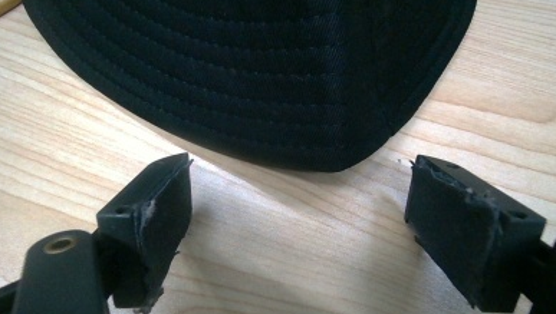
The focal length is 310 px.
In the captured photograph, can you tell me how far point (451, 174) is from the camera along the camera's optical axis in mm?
77

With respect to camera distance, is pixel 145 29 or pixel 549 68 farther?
pixel 549 68

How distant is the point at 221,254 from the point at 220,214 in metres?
0.014

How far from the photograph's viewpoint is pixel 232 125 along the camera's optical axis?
0.107m

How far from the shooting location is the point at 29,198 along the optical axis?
0.349 ft

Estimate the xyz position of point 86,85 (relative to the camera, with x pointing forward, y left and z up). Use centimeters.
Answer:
(13.3, 8.3, 3.1)

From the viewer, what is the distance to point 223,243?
0.101 m

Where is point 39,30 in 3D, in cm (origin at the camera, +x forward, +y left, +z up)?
(14.1, 11.1, 5.9)

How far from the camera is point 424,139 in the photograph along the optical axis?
0.122 m

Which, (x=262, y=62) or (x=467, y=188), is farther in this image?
(x=262, y=62)

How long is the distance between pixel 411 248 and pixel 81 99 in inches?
5.51

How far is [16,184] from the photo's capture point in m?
0.109

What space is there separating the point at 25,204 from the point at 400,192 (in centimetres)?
13.2

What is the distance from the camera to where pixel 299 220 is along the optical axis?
10.5cm

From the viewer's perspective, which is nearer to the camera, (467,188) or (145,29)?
(467,188)

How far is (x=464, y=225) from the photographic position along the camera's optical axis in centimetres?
6.9

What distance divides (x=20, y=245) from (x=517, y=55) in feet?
0.702
